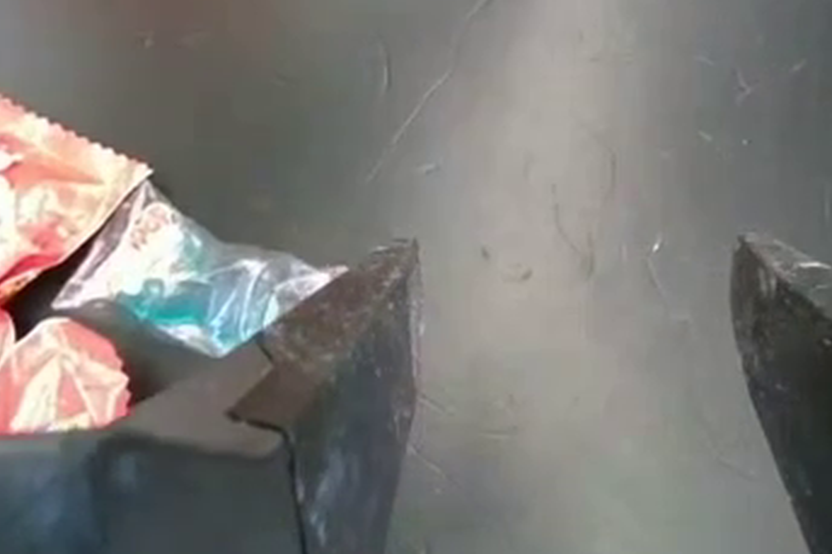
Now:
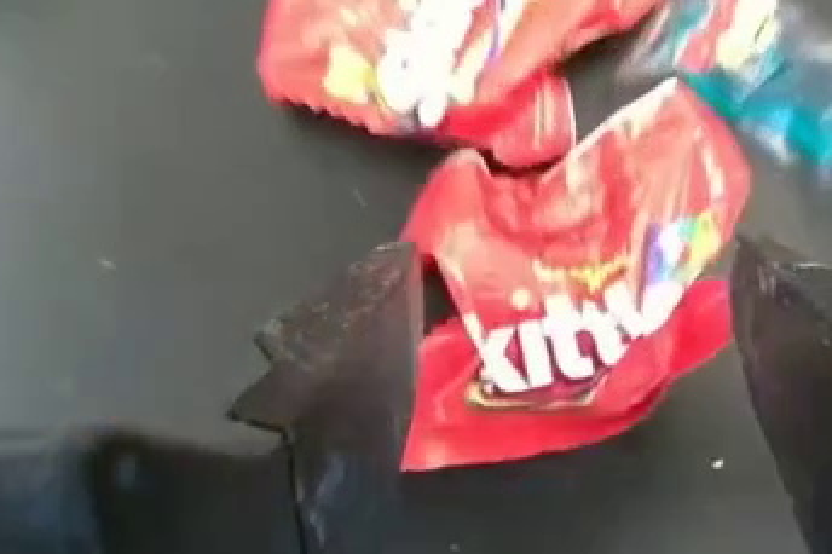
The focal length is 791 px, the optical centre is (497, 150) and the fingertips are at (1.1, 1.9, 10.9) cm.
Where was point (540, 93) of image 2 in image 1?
out of view
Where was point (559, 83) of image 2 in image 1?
[0, 316]
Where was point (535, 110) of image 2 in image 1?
out of view
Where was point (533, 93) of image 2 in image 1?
out of view
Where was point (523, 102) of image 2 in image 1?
out of view
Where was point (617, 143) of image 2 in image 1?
[11, 371]
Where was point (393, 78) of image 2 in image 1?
out of view
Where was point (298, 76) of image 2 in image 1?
out of view
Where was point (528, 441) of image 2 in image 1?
out of view
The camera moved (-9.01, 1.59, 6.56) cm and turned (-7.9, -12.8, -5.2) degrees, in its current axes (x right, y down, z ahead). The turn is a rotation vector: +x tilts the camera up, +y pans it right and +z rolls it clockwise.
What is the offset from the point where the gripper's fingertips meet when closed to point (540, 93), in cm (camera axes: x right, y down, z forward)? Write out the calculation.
Same point in image 1: out of view, so can't triangulate
Depth ~ 15.1 cm
Right of the camera = (x - centre x) * depth / focal length = (540 - 497) * 15.1 / 791 = 0.8 cm
Down from the camera = (y - centre y) * depth / focal length = (93 - 150) * 15.1 / 791 = -1.1 cm
From the fingertips = (right, down, depth) - fingertips = (0.8, -1.1, 15.1) - (1.1, 1.9, 10.9) = (-0.3, -3.0, 4.2) cm
Is that point where the fingertips would close? no
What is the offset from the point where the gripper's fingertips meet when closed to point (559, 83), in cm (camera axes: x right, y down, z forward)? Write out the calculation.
Same point in image 1: (0, 316)
Lens distortion: small
With the camera's turn undone = (0, 316) rotated by (7.9, 12.8, 5.2) degrees = (218, 161)
Disparity in x = 218 - 559 = -341 px
Pixels from centre = 218 - 497 = -279 px
Depth = (focal length * move right - pixels from centre * move ahead) / disparity = (791 * (-9.01) - (-279) * 6.56) / (-341) = (-7126.91 - (-1830.24)) / (-341) = -5296.67 / (-341) = 15.5 cm
Right of the camera = (x - centre x) * depth / focal length = (559 - 497) * 15.5 / 791 = 1.2 cm
Down from the camera = (y - centre y) * depth / focal length = (83 - 150) * 15.5 / 791 = -1.3 cm
From the fingertips = (right, down, depth) - fingertips = (1.2, -1.3, 15.5) - (1.1, 1.9, 10.9) = (0.1, -3.2, 4.6) cm
Is that point where the fingertips would close? no
